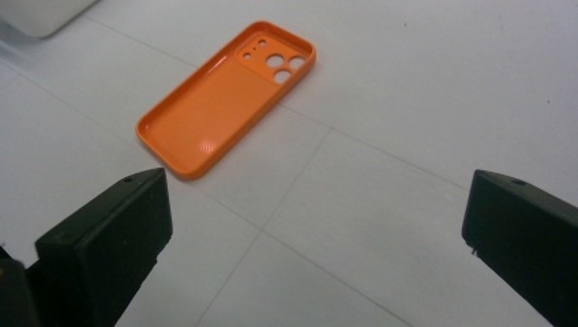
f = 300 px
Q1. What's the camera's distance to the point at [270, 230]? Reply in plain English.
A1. 19.7 cm from the camera.

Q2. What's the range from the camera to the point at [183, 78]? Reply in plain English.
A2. The camera is 27.0 cm from the point at [183, 78].

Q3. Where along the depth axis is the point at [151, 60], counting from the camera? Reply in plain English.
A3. About 28.6 cm from the camera.

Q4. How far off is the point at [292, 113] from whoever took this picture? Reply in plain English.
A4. The camera is 23.8 cm from the point at [292, 113].

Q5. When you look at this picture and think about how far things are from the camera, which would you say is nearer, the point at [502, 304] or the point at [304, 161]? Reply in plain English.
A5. It's the point at [502, 304].

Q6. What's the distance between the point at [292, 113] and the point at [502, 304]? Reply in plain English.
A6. 18.1 cm

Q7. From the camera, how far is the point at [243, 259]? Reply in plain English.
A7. Roughly 19.0 cm from the viewpoint.

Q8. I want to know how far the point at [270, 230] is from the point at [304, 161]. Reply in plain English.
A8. Around 5.6 cm.

